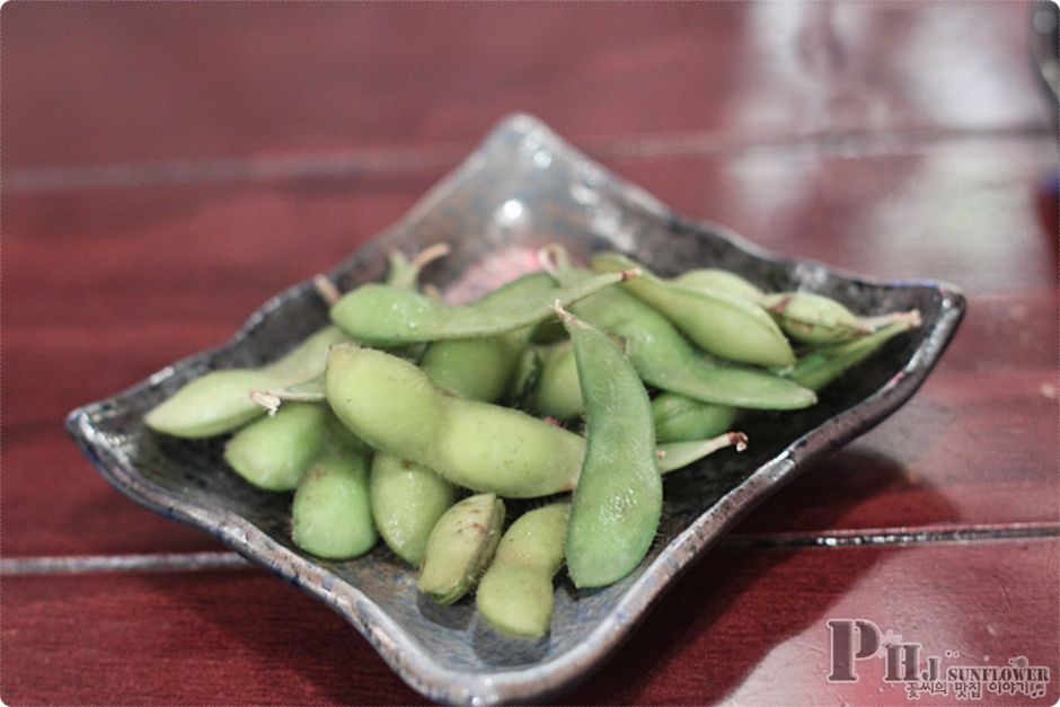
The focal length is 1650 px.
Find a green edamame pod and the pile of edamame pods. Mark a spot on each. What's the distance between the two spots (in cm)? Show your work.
Green edamame pod: at (447, 319), depth ≈ 30.4 cm
Pile of edamame pods: at (518, 415), depth ≈ 29.2 cm
Offset across the image ≈ 2.2 cm
Depth offset = 30.4 − 29.2 = 1.2 cm
Straight-line distance = √(offset across the image² + depth offset²) = √(2.2² + 1.2²) = 2.5 cm
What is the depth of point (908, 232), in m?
0.416
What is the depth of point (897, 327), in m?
0.311
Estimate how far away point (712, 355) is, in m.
0.311
